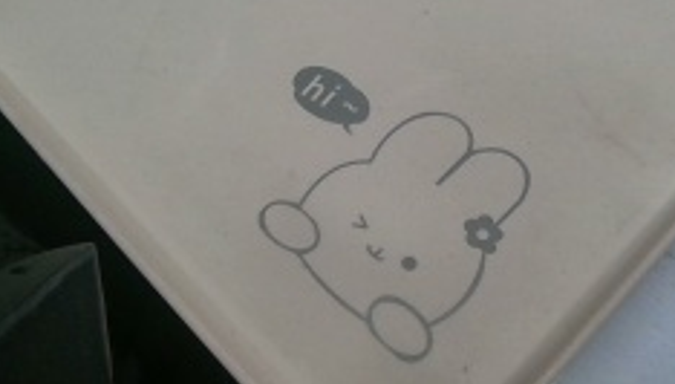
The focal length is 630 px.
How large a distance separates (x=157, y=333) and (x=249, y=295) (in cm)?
3.2

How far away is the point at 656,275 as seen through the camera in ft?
0.569

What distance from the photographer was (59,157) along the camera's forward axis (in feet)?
0.718

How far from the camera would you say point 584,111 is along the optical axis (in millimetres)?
202

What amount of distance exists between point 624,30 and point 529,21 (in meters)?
0.032

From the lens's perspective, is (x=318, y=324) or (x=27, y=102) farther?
(x=27, y=102)

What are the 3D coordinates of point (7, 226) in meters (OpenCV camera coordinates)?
(-0.122, 0.013, 0.235)

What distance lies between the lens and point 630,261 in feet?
0.571

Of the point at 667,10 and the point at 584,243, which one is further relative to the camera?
the point at 667,10

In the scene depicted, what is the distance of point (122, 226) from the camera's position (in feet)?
0.664

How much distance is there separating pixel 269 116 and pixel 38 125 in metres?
0.085

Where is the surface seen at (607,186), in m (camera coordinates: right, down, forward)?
(0.082, -0.002, 0.188)

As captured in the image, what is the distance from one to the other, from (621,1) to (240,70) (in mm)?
138

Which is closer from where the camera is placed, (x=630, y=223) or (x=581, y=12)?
(x=630, y=223)

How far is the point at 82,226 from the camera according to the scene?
0.731 ft

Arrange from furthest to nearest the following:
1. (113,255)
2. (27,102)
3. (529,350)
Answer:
(27,102)
(113,255)
(529,350)

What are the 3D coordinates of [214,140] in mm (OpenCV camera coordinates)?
(-42, -17, 217)

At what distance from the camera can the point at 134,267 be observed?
0.667 feet

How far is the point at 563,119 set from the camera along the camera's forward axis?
0.201 m

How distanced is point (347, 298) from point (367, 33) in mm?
102

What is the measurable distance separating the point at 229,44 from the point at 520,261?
5.24 inches

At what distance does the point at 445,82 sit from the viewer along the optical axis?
0.215 m

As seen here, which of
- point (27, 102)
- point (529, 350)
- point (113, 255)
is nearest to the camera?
point (529, 350)
